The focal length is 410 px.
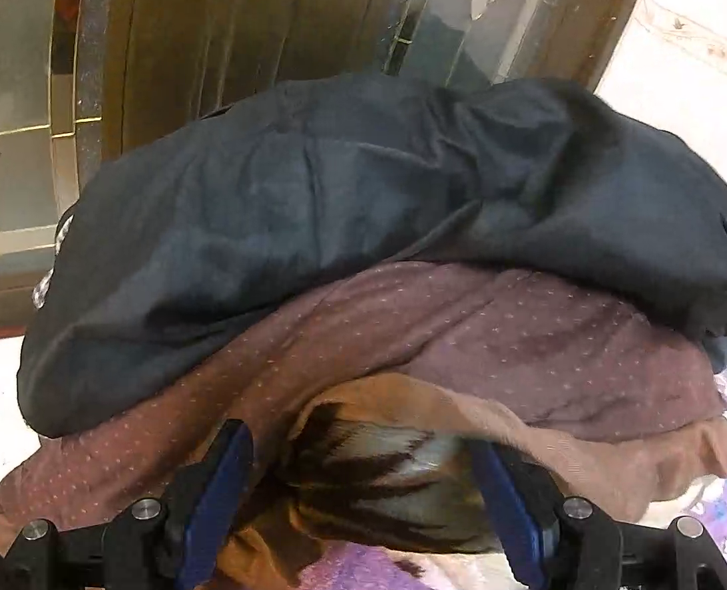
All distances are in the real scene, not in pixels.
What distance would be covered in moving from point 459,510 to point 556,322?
8.1cm

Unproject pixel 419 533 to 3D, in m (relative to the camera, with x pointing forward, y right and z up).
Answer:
(0.116, 0.018, -0.077)

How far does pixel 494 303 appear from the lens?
151mm

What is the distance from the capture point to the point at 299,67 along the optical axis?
0.543 m

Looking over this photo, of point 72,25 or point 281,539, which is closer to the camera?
point 281,539

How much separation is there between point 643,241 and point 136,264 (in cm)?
20.9

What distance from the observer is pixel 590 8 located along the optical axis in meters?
0.618

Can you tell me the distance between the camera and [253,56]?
1.629 ft

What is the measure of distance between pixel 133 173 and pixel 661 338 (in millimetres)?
279

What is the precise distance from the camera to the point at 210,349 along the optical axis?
16.1 centimetres

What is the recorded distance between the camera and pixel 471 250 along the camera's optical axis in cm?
16.8

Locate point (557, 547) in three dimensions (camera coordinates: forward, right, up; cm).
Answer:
(6.3, 3.8, -4.9)

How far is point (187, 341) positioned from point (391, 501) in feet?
0.336

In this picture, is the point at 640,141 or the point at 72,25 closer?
the point at 640,141

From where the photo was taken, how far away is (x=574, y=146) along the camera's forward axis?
155 millimetres

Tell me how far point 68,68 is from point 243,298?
0.492 m

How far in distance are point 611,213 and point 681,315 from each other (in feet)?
0.229

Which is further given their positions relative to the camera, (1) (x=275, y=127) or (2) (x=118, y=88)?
(2) (x=118, y=88)

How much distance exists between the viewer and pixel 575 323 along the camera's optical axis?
152 millimetres

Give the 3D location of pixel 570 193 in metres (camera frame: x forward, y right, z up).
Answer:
(0.149, 0.084, 0.043)

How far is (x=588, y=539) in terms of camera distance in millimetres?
59

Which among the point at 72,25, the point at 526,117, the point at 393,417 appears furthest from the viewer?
the point at 72,25

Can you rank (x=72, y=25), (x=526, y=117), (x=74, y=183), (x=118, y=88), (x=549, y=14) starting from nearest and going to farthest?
(x=526, y=117) < (x=72, y=25) < (x=118, y=88) < (x=74, y=183) < (x=549, y=14)
